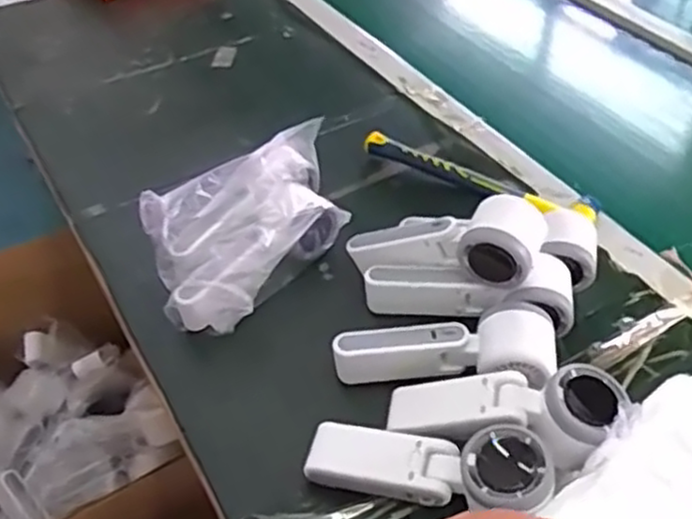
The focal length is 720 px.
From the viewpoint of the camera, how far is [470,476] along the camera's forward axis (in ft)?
1.520

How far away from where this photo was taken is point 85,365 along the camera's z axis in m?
0.902

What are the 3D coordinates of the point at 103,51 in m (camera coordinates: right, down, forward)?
(-0.316, -0.271, 0.942)

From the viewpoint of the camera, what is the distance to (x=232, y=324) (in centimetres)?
60.4

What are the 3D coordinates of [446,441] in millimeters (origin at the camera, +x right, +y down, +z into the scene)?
(70, 126, 499)

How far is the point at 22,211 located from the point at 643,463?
185.3 cm

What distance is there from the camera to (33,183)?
1.926 metres

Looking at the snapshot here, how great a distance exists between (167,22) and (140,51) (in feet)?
0.298

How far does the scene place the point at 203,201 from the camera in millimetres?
644

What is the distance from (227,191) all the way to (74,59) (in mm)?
429

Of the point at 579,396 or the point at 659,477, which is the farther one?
the point at 579,396

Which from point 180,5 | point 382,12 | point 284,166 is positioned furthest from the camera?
point 382,12

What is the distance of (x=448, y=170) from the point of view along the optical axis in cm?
73.2

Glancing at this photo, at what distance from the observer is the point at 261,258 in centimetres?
60.7

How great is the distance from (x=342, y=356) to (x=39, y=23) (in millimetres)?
730

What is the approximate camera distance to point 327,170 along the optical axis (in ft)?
2.737

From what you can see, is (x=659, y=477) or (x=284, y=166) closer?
(x=659, y=477)

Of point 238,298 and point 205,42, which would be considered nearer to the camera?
point 238,298

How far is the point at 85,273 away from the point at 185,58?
30.6cm

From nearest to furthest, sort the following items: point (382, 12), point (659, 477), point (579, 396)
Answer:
point (659, 477), point (579, 396), point (382, 12)

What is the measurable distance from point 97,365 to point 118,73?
37.0 centimetres

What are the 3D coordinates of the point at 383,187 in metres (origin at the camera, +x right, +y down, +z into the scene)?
(0.038, -0.075, 0.750)

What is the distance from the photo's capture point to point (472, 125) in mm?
807
